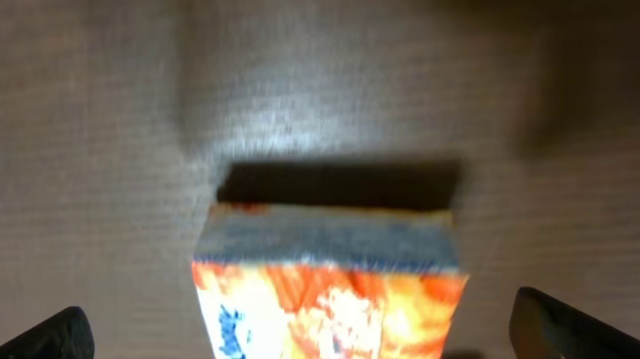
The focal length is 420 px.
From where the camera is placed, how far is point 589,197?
0.120 meters

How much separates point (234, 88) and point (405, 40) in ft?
0.143

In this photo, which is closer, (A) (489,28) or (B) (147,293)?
(A) (489,28)

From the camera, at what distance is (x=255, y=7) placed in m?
0.094

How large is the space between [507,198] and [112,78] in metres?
0.114

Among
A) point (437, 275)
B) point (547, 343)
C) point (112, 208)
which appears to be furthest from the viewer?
point (112, 208)

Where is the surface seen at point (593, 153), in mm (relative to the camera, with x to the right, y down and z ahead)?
(70, -7, 112)

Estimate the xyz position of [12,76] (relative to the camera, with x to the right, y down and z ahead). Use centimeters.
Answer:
(-8.4, -2.8, 10.7)

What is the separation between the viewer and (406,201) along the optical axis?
125 mm

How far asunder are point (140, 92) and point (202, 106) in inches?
0.68

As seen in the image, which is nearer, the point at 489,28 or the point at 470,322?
the point at 489,28

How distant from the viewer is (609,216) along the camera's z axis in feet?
0.405

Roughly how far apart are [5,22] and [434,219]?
0.124m

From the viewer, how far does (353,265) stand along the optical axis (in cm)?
10.6

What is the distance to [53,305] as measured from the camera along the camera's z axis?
16.2cm

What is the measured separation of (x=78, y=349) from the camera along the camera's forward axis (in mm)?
85

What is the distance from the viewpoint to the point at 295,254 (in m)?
0.108
